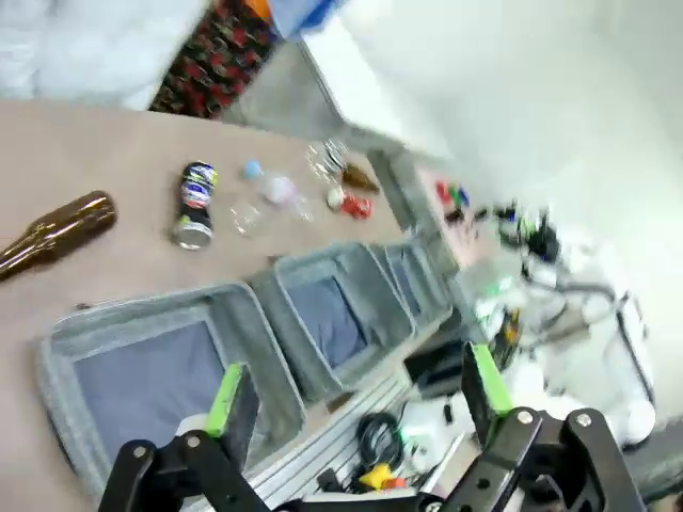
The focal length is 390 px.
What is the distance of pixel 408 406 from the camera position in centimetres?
103.8

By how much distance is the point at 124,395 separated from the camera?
0.375 meters

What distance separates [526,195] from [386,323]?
2841 millimetres

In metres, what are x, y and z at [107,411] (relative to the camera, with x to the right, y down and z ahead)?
(-0.259, 0.165, 0.349)

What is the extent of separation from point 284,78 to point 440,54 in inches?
59.31

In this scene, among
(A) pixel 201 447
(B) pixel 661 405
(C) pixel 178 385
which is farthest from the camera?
(B) pixel 661 405

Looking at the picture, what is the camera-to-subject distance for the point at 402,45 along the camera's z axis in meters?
2.444

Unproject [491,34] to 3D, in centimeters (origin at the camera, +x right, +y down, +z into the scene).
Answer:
(117.9, -179.6, 253.2)

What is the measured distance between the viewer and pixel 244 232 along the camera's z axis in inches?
25.77

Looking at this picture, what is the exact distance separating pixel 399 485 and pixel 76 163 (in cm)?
86.7

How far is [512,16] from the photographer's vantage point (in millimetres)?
2346

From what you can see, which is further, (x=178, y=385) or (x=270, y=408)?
(x=270, y=408)

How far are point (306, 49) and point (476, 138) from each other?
2411mm

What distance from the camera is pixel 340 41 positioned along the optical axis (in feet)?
5.201

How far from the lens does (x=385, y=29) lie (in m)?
2.267

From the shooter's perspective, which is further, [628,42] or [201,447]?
[628,42]

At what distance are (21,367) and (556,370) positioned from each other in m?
3.390

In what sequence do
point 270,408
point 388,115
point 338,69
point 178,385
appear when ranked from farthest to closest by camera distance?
point 388,115 → point 338,69 → point 270,408 → point 178,385

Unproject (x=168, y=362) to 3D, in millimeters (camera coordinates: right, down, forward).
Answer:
(-218, 126, 441)

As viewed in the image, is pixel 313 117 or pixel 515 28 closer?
pixel 313 117

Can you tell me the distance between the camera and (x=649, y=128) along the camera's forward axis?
2.381 m

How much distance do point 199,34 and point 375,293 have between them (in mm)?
963

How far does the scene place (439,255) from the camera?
3168 millimetres
